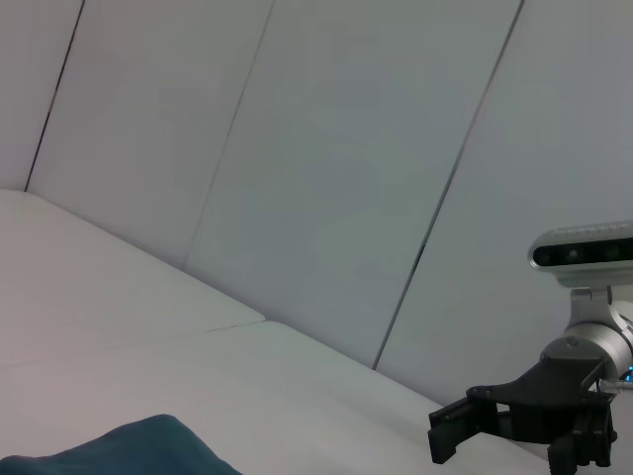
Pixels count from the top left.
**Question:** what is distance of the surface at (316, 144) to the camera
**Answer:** 98.8 centimetres

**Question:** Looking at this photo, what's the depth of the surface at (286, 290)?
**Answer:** 100.2 centimetres

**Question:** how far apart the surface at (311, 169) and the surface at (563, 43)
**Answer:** 41.0 centimetres

